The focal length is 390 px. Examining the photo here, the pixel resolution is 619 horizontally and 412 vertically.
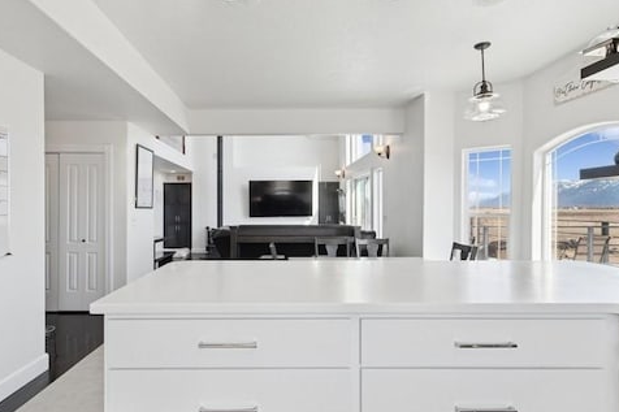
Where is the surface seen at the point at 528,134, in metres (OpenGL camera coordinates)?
(2.43, 0.80, -4.40)

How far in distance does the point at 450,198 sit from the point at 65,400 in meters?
4.30

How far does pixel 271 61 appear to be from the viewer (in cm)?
364

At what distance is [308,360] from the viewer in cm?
122

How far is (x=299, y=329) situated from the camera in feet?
4.00

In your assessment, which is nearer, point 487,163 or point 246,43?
point 246,43

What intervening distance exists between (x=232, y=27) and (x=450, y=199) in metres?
3.27

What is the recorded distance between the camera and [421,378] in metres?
1.23

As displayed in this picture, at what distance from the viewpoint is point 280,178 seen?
38.6ft

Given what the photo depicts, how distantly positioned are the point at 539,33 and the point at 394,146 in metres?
2.77

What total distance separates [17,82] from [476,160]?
4.72m

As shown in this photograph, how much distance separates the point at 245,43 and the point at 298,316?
2.69 m

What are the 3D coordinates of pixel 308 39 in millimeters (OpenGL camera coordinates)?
(-10, 1373, -3177)

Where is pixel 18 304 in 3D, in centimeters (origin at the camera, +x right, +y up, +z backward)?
(-208, -70, -269)

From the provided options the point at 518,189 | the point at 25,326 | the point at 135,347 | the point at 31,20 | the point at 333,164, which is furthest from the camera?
the point at 333,164

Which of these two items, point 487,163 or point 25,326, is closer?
point 25,326

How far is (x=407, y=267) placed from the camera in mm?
1991

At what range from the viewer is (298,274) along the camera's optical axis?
66.7 inches

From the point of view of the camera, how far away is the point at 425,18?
287 centimetres

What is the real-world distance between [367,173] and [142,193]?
511 centimetres

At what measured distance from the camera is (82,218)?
14.9ft

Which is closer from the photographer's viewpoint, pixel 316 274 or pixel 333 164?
pixel 316 274

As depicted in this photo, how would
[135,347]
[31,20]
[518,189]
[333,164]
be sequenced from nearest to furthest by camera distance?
[135,347]
[31,20]
[518,189]
[333,164]
